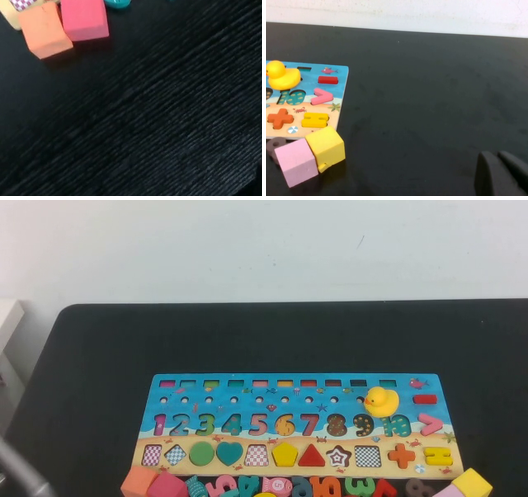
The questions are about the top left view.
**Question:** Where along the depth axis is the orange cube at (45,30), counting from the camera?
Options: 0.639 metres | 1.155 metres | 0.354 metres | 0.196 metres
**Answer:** 0.354 metres

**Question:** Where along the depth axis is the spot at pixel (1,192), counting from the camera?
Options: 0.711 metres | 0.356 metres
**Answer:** 0.356 metres

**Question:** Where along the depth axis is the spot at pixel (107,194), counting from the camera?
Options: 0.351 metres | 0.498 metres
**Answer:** 0.351 metres

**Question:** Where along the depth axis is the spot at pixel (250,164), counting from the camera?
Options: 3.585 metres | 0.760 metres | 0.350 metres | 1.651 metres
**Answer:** 0.350 metres

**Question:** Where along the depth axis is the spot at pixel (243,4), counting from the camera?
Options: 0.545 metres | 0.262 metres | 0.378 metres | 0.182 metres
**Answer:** 0.378 metres

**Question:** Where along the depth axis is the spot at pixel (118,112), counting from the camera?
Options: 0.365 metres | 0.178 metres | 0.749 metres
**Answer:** 0.365 metres

